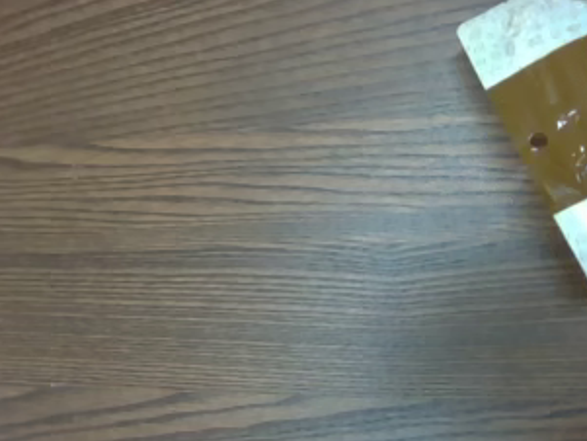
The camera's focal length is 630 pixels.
Give me the difference in range between the surface at (34, 205) and the surface at (418, 322), the first being farther. In millimetres, please. Number only.
=> 64
Give me the difference in range between the surface at (73, 322) and the surface at (435, 340), the first being farther. In millimetres, please. Number only.
=> 58
Give me the difference in range between the surface at (211, 240) and the surface at (548, 77), the first being farther. In millimetres, please. Number only.
=> 105
How much distance separates the camera from the surface at (96, 371), in millimetres? Number only.
=> 415
